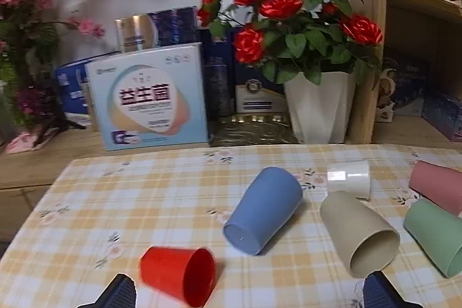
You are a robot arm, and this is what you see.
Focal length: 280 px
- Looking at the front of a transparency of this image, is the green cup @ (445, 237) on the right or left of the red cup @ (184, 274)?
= right
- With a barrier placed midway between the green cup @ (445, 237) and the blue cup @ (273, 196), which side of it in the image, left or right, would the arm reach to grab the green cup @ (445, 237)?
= right
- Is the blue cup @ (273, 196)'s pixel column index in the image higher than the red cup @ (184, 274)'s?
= yes
